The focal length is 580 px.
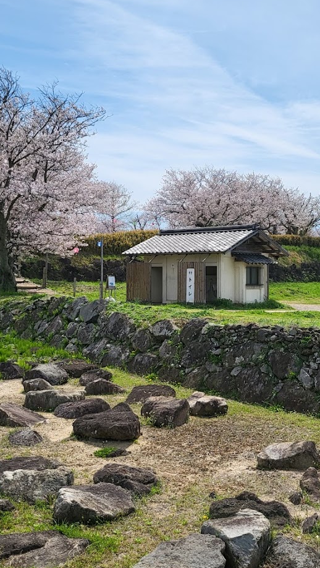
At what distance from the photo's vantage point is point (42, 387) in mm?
12095

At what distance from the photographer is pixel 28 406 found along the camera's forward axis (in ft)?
36.9

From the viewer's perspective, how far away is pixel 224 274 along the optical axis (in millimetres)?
24817

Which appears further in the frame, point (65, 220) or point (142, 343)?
point (65, 220)

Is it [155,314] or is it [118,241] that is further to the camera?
[118,241]

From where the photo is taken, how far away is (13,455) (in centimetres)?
823

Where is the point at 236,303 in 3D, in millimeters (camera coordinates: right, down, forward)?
(3326, 818, 25341)

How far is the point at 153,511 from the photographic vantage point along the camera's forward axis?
21.1 feet

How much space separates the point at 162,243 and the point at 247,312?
27.2 ft

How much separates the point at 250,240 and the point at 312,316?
927 centimetres

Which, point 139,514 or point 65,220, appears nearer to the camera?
point 139,514

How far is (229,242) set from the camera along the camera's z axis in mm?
24721

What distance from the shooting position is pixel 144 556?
5.20 metres

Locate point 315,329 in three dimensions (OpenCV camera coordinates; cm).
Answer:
(311, 91, 1176)

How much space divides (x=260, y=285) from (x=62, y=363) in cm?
1406

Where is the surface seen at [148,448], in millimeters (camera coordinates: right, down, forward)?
(-174, 2474, 8905)

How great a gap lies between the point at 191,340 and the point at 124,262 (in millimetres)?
22267

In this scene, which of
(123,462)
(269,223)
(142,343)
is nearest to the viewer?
(123,462)

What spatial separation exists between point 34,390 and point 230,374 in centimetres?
415

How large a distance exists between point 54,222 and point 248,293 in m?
9.28

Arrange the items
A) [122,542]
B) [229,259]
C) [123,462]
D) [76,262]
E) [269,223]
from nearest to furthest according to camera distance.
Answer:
[122,542]
[123,462]
[229,259]
[76,262]
[269,223]

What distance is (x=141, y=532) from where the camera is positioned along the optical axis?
231 inches

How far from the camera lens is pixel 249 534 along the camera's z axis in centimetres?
518
